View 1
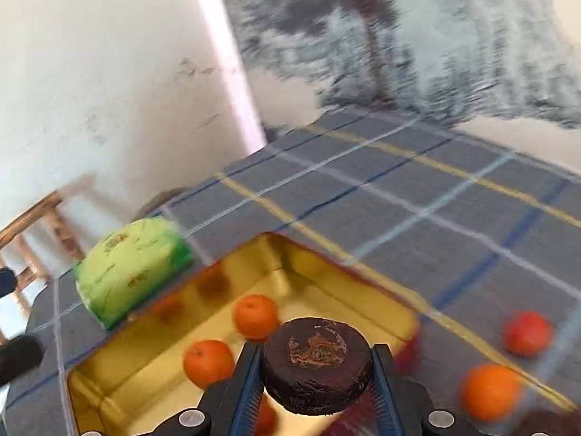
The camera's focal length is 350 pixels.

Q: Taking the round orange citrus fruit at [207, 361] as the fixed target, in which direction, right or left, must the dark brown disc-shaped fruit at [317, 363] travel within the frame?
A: Left
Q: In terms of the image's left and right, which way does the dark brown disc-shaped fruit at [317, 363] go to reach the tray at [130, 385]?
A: Left
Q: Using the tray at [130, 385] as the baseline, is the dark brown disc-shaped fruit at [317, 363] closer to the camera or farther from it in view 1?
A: Closer
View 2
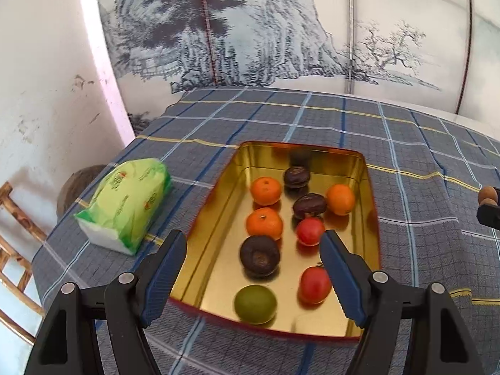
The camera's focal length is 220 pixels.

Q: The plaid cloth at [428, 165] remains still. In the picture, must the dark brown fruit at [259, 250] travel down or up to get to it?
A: Up
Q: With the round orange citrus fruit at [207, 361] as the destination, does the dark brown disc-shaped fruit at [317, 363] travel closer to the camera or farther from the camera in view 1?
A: Farther
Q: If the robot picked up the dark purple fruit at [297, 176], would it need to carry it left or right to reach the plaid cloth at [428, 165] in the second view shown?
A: Right
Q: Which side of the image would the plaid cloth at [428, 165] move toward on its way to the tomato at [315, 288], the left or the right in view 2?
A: Left
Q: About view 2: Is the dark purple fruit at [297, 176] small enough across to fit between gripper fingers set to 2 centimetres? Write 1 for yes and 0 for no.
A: 0
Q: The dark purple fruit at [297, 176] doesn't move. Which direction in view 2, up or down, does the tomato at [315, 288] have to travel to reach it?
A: Up
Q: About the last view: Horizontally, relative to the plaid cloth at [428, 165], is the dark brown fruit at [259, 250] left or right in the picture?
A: Left
